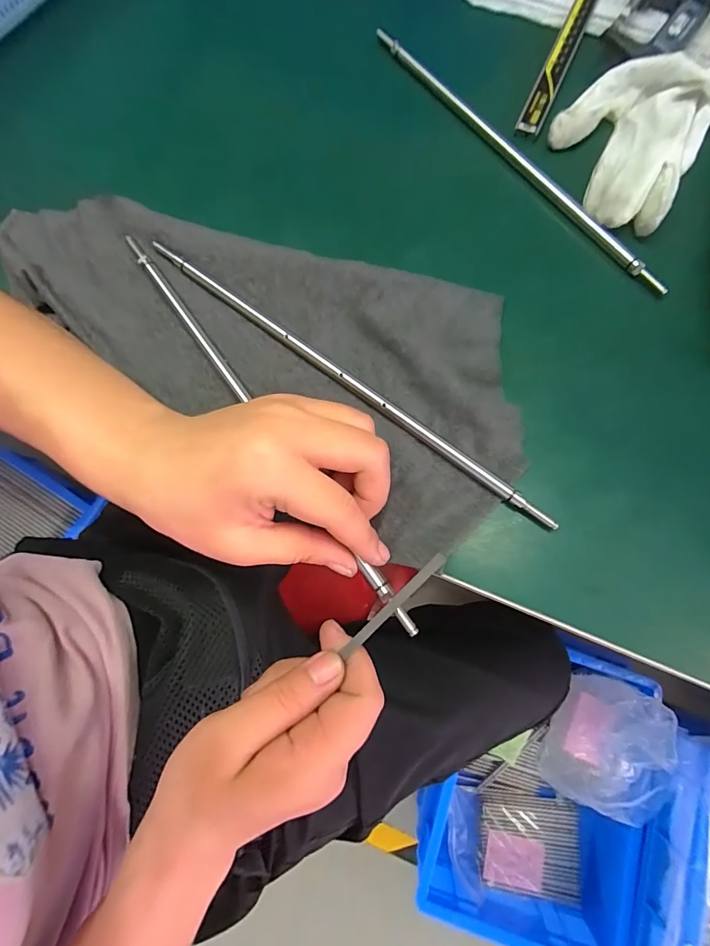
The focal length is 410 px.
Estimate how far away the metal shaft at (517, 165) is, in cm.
26.7
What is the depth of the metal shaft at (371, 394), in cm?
22.9
